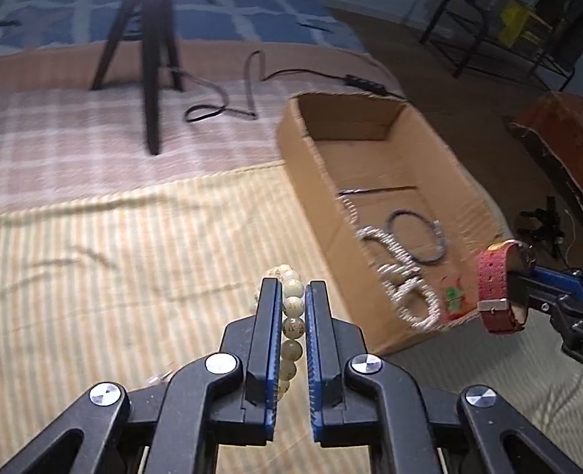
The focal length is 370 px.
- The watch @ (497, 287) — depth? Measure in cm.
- 18.0 centimeters
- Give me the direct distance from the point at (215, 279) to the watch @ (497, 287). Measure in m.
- 0.203 meters
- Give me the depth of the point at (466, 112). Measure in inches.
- 56.3 inches
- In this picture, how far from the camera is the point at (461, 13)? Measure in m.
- 1.732 meters
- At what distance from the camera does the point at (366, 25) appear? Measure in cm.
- 164.8 centimeters
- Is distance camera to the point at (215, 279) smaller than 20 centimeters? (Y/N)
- N
